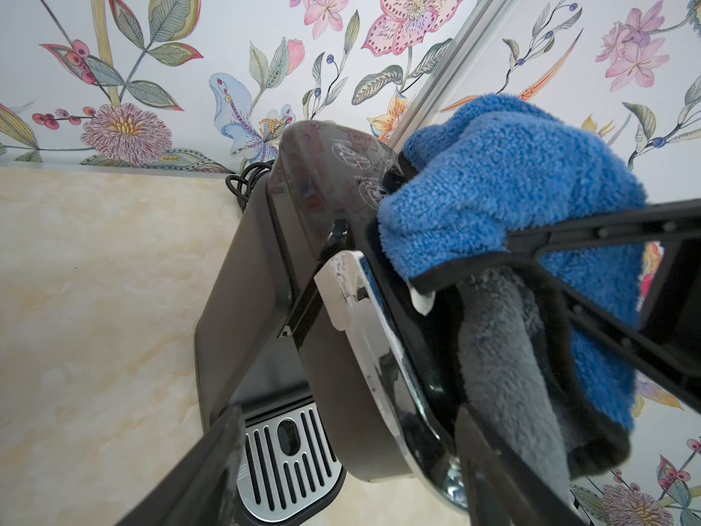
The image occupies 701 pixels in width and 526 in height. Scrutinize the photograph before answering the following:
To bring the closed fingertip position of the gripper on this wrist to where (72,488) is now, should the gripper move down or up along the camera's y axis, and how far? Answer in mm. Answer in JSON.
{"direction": "down", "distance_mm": 95}

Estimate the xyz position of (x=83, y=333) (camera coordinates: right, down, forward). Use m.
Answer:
(-0.229, 0.057, 0.255)

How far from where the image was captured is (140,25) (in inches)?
11.44

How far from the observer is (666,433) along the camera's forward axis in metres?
0.41

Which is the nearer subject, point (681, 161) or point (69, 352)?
point (69, 352)

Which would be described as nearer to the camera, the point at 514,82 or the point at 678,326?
the point at 678,326

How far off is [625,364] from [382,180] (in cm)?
11.1

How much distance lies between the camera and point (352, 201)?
0.425 ft

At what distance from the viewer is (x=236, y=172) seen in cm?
49.1

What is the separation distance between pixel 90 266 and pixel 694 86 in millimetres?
705

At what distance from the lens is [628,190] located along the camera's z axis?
3.74 inches

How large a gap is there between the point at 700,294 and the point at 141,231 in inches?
16.65

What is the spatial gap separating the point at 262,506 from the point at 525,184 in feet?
0.92

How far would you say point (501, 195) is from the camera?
0.316 feet

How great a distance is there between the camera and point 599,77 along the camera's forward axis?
0.41 metres

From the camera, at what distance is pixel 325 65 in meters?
0.43

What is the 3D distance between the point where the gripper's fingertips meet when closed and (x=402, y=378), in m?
0.02

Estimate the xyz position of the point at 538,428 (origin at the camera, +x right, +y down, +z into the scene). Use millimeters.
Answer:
(51, 42, 81)

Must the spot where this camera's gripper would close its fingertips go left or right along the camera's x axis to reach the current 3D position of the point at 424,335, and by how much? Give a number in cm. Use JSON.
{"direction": "right", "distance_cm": 2.6}

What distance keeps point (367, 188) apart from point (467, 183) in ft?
0.17

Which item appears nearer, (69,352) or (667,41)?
(69,352)

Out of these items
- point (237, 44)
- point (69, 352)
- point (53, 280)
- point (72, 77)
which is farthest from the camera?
point (237, 44)

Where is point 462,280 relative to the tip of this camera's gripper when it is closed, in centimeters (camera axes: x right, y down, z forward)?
(3.6, -4.3, 0.1)

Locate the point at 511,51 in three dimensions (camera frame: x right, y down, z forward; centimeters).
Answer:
(26.9, -33.1, 48.3)

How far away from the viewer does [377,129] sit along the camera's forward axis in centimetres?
59.0

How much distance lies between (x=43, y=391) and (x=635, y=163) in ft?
2.23

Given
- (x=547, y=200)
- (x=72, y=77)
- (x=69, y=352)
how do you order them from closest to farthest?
(x=547, y=200) < (x=69, y=352) < (x=72, y=77)
